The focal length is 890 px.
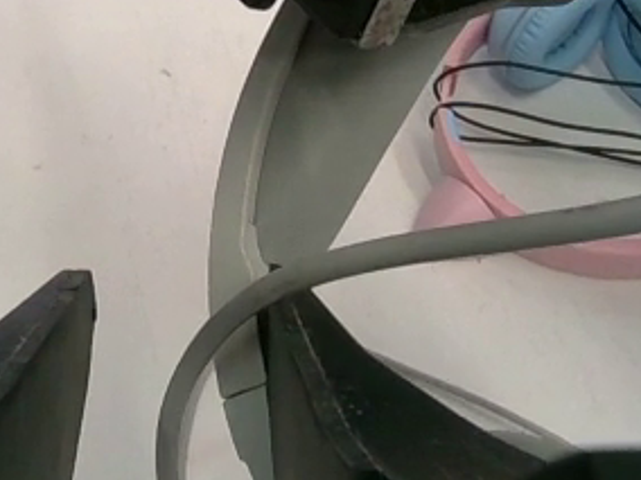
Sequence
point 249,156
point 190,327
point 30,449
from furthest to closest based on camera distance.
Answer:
point 190,327 > point 249,156 > point 30,449

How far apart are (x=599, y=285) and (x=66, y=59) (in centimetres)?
34.6

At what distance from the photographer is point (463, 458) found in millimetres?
76

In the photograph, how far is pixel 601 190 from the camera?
0.508 metres

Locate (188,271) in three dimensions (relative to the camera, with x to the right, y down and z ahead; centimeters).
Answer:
(-7.0, 1.6, 46.4)

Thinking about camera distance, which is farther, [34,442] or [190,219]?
[190,219]

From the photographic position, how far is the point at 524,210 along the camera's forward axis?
49.6cm

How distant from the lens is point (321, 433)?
3.27 inches

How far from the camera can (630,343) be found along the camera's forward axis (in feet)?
1.483

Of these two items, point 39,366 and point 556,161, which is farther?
point 556,161

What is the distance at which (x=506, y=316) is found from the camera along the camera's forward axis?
0.457 metres

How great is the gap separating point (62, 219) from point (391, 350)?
0.630ft

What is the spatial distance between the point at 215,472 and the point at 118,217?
0.156 metres

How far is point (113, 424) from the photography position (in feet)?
1.348

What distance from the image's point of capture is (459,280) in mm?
468

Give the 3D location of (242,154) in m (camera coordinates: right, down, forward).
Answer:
(-0.014, -0.016, 0.160)

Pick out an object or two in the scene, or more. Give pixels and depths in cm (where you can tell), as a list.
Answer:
- headband [269,140]: 16.1 cm
- cable [188,379]

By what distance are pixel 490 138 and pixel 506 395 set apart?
0.161 metres
